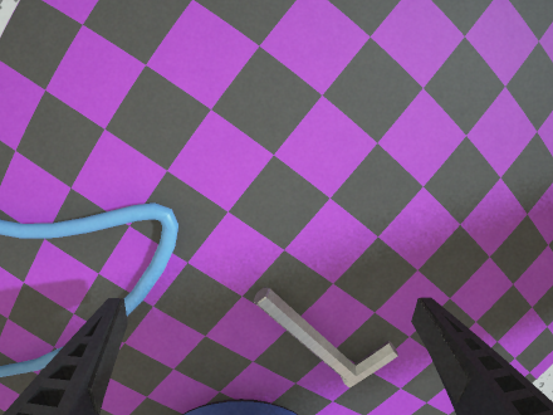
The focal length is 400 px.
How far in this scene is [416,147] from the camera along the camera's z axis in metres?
0.128

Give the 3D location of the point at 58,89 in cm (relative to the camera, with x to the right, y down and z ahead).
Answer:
(-6.6, -3.8, 10.8)

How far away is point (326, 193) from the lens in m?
0.131

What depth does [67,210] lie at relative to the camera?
0.124m

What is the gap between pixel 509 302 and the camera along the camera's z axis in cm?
16.0

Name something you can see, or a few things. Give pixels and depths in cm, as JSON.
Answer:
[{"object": "hex key", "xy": [321, 342], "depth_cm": 14.8}]

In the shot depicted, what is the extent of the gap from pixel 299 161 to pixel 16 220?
101 mm

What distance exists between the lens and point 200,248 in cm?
13.4

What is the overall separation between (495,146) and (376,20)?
0.204ft

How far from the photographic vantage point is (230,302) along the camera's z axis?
144mm

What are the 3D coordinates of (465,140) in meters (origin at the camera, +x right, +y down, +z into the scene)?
(0.066, -0.024, 0.129)

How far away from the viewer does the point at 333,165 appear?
0.128 metres

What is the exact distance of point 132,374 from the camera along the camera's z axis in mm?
154

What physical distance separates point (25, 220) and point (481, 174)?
165mm

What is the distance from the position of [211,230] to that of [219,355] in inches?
2.21
